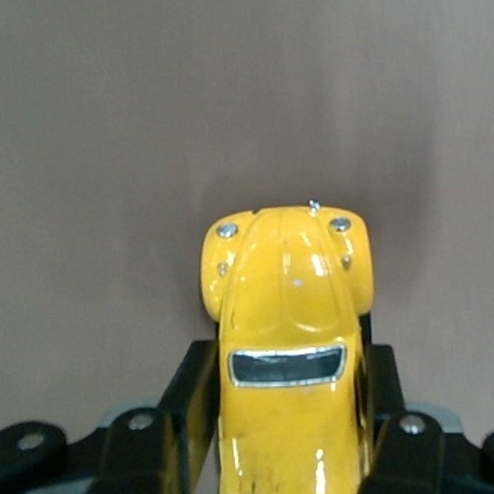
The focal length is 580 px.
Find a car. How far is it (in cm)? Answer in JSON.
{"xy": [288, 366], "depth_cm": 14.1}
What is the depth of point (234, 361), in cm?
14.2
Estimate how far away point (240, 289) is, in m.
0.15
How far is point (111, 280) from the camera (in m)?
0.17
